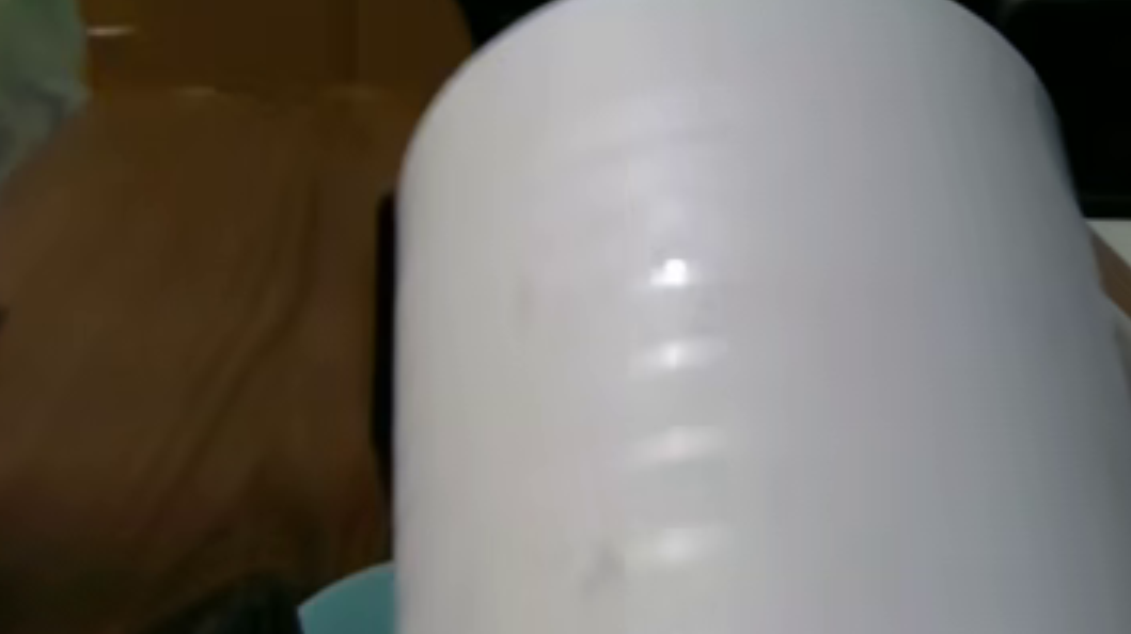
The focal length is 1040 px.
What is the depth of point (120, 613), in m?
0.396
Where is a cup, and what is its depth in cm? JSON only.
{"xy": [760, 446], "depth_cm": 7.6}
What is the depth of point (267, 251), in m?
0.653
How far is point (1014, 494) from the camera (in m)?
0.078
